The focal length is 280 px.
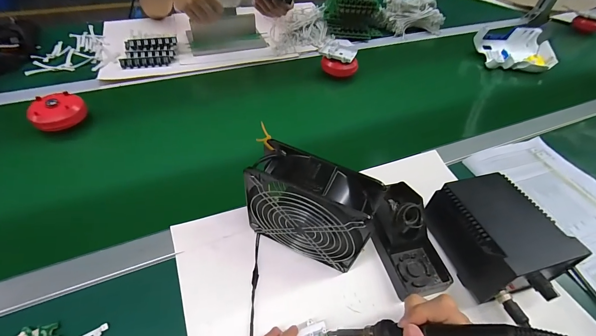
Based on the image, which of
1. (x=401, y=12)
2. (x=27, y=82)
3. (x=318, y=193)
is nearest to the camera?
(x=318, y=193)

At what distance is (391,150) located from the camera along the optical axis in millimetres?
1097

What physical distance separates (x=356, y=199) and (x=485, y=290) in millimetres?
207

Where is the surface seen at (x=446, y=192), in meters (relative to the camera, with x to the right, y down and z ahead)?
(0.207, 0.035, 0.395)

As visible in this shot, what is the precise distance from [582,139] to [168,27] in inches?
40.73

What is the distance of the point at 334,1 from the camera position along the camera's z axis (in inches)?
31.41

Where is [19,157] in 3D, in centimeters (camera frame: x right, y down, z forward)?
(-62.4, -2.4, 63.5)

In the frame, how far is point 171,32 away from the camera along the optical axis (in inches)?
30.56

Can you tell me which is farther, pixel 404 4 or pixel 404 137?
pixel 404 137

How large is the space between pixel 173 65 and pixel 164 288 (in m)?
0.531

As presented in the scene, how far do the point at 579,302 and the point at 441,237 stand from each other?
0.610 feet

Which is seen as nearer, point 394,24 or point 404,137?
point 394,24

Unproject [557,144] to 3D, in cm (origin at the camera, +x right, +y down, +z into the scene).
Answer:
(53.9, -4.9, 58.7)

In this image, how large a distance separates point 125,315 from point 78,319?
0.050 meters

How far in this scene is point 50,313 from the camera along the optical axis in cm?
33.1

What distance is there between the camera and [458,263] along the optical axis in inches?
15.19

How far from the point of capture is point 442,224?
1.329 feet

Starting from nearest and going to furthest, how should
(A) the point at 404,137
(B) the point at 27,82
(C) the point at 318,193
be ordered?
(C) the point at 318,193
(B) the point at 27,82
(A) the point at 404,137

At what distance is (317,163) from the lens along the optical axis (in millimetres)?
312

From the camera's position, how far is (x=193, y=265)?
15.07 inches

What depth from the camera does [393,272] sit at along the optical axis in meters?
0.378

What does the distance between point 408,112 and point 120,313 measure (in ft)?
3.274

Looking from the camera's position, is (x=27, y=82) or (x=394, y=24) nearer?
(x=27, y=82)
